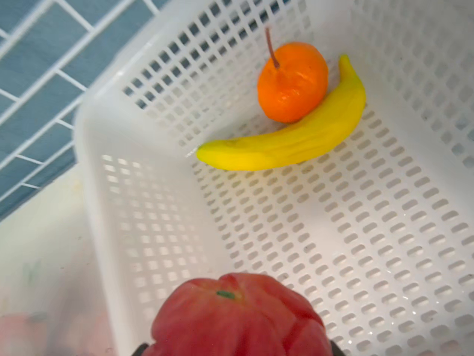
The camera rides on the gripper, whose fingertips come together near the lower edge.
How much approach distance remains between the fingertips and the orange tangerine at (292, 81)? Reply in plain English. Approx. 6.3 inches.
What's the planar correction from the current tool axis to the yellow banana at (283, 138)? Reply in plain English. Translate 1.7 inches to the right and 1.7 inches up.
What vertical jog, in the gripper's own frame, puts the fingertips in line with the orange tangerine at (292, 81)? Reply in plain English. Roughly 3.2 inches up.
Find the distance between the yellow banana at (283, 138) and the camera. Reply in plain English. Looks like 8.1 inches.
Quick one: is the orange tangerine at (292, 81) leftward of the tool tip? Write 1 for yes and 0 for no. 0
